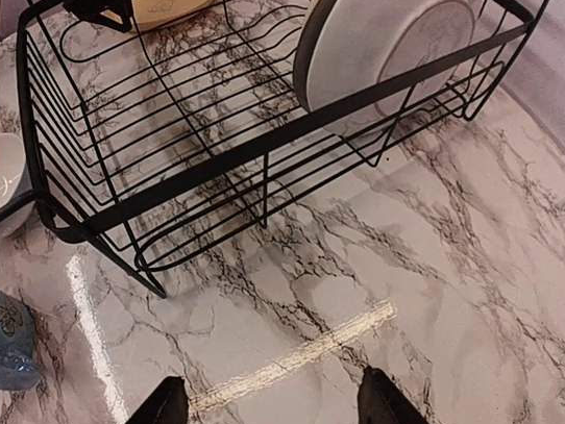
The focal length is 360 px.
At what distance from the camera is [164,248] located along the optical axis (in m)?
0.307

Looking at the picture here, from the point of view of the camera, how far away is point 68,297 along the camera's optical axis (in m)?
0.282

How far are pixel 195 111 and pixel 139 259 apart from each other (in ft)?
0.597

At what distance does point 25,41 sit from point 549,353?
0.559 metres

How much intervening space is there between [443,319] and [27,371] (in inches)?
13.41

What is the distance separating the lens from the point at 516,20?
371mm

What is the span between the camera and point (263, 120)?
380 mm

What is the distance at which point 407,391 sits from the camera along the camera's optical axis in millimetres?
249

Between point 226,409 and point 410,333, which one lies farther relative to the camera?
point 410,333

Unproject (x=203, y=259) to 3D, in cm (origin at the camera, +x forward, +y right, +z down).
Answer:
(30.3, -6.8, 4.1)

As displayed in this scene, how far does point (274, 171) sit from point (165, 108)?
0.517ft

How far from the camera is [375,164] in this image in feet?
1.143

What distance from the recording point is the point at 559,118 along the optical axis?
0.378 m

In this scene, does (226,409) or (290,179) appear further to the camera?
(290,179)

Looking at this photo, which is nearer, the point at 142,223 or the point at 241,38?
the point at 142,223

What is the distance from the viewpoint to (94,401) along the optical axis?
0.239 meters

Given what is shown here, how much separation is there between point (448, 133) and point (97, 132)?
407mm

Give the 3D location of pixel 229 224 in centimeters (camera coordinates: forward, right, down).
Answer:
(31.9, -4.7, 1.1)

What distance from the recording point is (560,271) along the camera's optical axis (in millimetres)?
293

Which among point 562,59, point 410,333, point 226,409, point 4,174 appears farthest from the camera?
point 562,59

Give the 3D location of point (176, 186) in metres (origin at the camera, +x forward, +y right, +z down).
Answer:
(0.165, -0.050, -0.012)

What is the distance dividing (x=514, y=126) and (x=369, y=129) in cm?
21.9

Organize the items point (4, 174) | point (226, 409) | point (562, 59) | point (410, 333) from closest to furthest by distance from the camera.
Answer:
1. point (226, 409)
2. point (410, 333)
3. point (4, 174)
4. point (562, 59)
